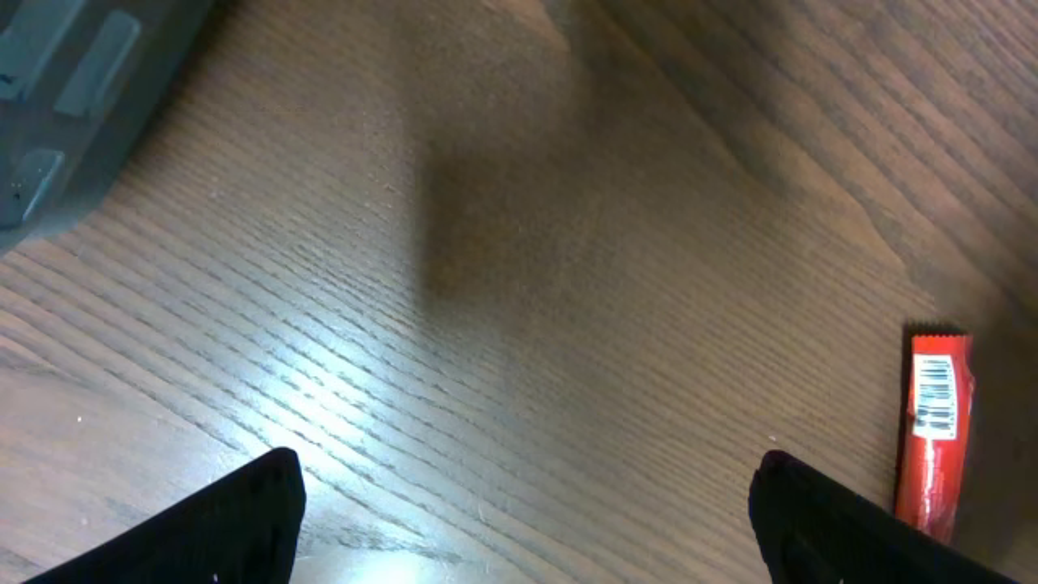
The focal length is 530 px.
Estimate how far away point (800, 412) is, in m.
0.21
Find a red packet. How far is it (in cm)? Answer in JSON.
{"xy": [943, 380], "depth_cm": 21.4}
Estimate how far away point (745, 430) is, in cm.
21.1
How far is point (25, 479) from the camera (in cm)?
18.1
